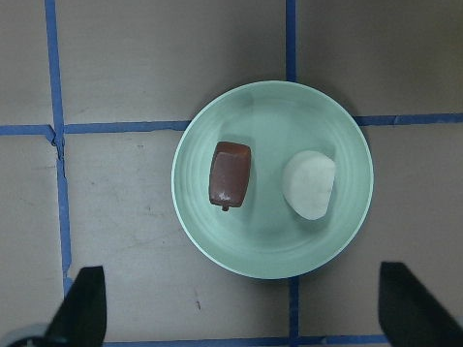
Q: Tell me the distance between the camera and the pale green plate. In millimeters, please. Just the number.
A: 468
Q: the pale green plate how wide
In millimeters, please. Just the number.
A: 197
